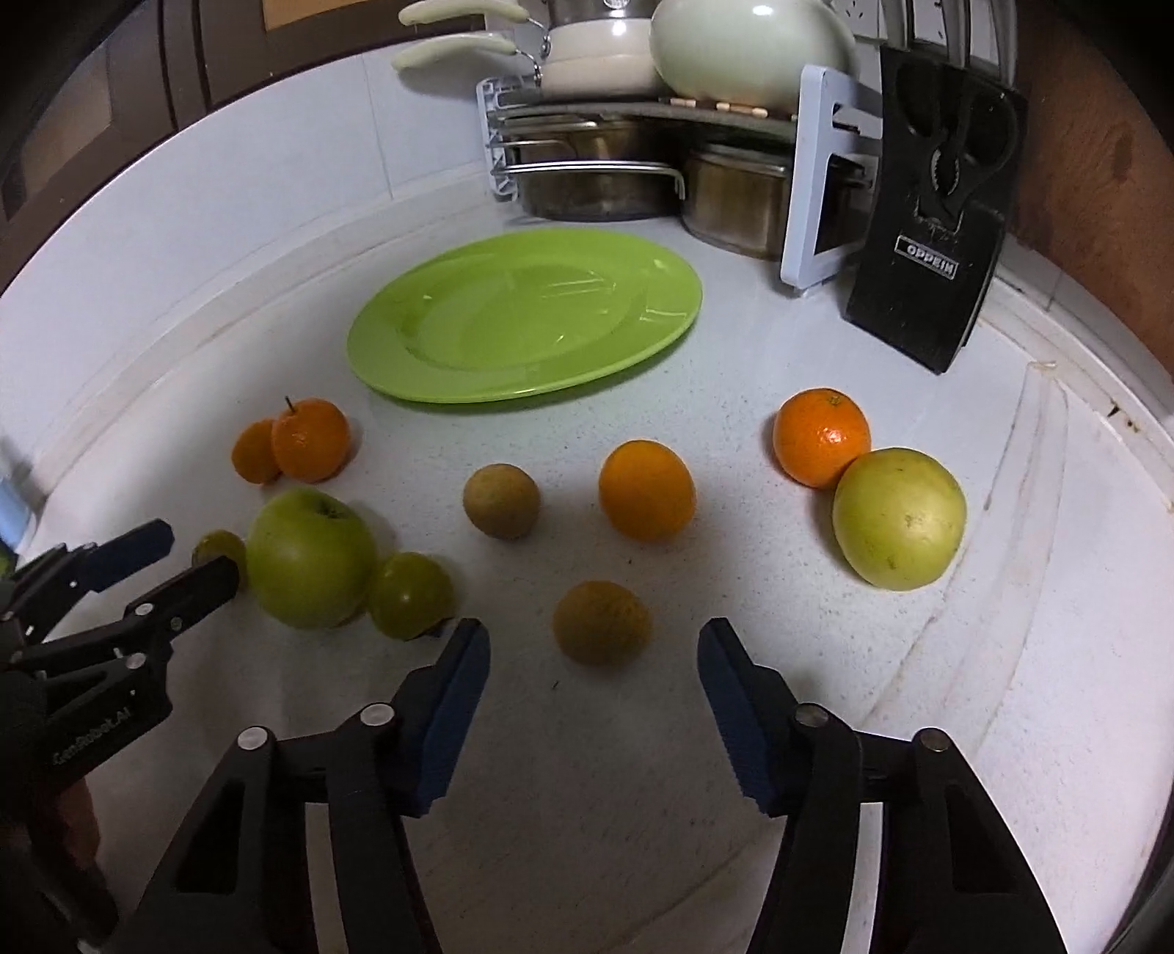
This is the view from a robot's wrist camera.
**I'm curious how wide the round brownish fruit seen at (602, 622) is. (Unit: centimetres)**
roughly 2.7 centimetres

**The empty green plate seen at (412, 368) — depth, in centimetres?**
It's roughly 21.7 centimetres from the lens.

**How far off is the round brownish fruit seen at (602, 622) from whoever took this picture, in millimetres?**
I'd estimate 123 millimetres.

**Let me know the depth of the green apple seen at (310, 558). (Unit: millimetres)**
Close to 119 millimetres.

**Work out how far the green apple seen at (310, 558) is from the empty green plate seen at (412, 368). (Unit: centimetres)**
Roughly 13.2 centimetres in a straight line.

